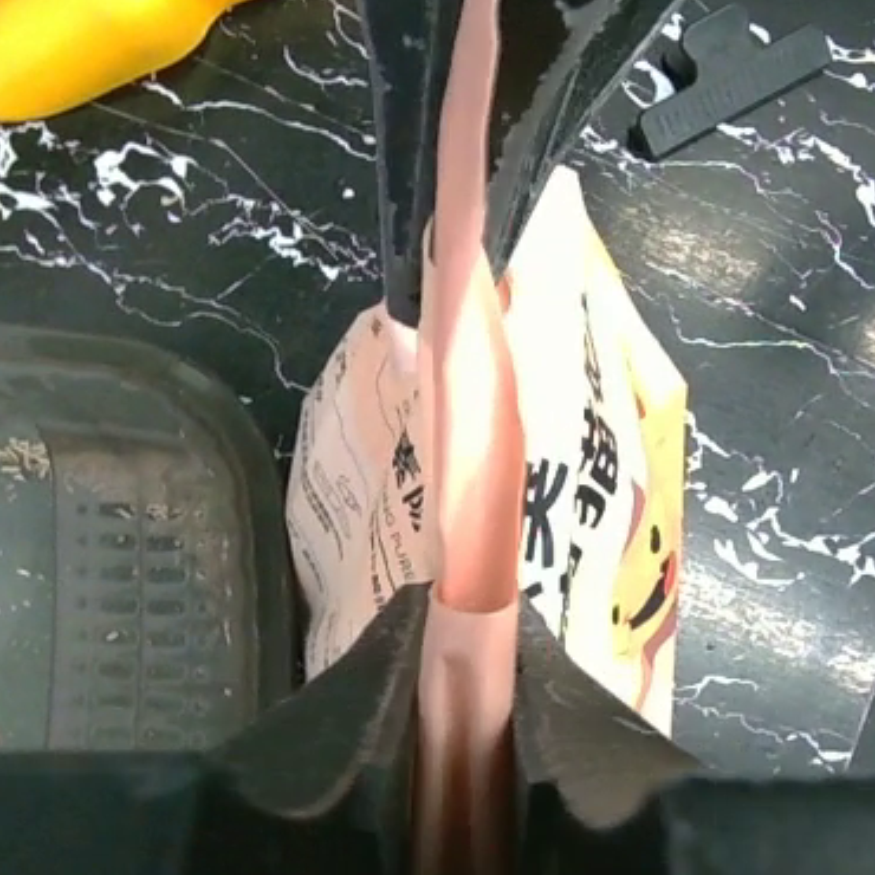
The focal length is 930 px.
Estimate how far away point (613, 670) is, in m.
0.26
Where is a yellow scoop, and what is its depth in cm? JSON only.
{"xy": [117, 1], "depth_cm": 37.2}
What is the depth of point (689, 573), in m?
0.38
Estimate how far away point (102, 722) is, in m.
0.28
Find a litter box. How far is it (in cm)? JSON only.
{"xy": [1, 538], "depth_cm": 35.8}
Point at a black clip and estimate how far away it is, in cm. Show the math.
Pixel: (731, 76)
Opposite edges: (695, 24), (743, 114)
Span in pixels = √((743 − 695)² + (114 − 24)²) = 102 px
Actual span ≈ 4.8 cm
Depth = focal length × actual span ÷ span in pixels = 930 × 4.8 ÷ 102 = 43.8 cm
